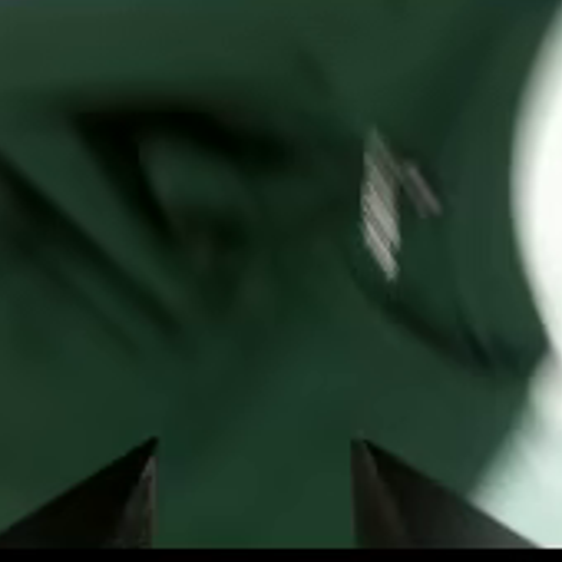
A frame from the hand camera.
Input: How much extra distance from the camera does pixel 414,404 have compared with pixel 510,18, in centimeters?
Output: by 5.5 cm
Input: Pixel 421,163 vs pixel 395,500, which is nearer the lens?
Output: Pixel 395,500 sits closer.
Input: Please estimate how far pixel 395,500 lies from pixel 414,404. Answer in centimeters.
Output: I get 17.2 cm.
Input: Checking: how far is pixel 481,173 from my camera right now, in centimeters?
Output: I'd say 29.0 cm.
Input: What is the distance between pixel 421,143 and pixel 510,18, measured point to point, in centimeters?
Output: Best guess: 5.1 cm.
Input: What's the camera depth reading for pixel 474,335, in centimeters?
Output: It's 30.8 cm away.
